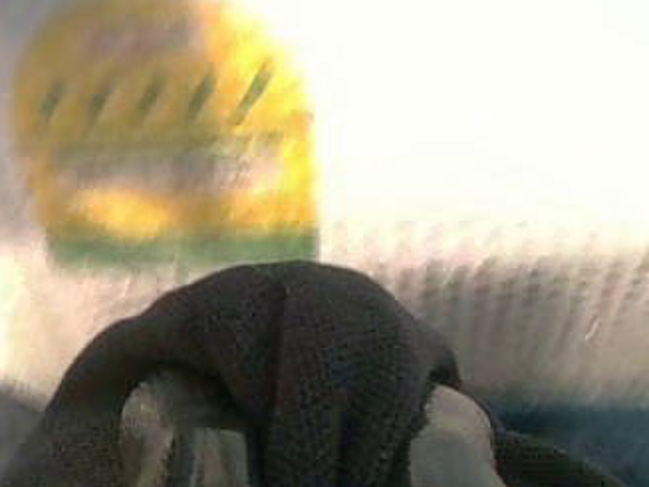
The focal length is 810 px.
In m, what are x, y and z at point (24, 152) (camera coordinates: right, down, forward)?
(-0.079, -0.024, 0.209)

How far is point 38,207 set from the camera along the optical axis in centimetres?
21.8

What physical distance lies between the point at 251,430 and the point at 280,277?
0.024m

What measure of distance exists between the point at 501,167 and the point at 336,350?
139 mm

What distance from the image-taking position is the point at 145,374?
0.310ft

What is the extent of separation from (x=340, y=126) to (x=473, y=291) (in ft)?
0.212

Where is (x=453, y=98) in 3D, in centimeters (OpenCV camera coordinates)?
(3.0, -3.4, 20.0)

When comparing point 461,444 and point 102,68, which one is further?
point 102,68

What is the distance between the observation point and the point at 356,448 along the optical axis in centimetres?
7.5

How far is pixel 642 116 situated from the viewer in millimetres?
204

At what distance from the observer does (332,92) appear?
199 mm

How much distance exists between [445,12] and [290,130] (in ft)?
0.146

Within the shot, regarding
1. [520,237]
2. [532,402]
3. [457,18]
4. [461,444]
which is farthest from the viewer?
[532,402]

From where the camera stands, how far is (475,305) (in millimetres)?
237

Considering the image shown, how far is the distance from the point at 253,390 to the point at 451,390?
24 mm

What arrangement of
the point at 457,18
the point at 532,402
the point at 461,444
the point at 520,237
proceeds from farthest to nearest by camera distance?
1. the point at 532,402
2. the point at 520,237
3. the point at 457,18
4. the point at 461,444

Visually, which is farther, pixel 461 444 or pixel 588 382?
pixel 588 382

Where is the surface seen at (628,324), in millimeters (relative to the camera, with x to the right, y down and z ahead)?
(87, 24, 243)

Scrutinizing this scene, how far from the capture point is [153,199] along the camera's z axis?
215 millimetres

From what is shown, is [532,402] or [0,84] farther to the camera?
[532,402]

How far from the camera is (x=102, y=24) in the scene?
0.190 metres

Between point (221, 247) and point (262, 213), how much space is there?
1.6cm

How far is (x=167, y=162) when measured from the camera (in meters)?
0.209
